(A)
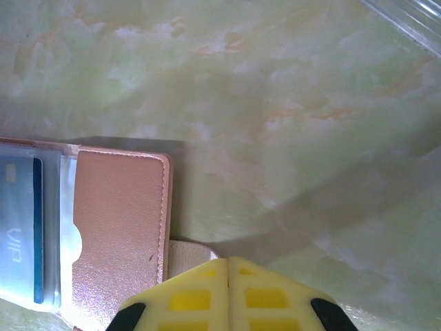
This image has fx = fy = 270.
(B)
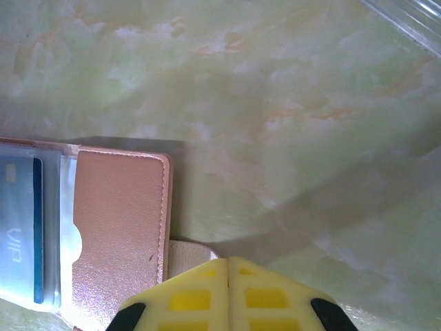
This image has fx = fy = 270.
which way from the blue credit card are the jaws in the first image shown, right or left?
Right

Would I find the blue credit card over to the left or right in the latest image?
Left

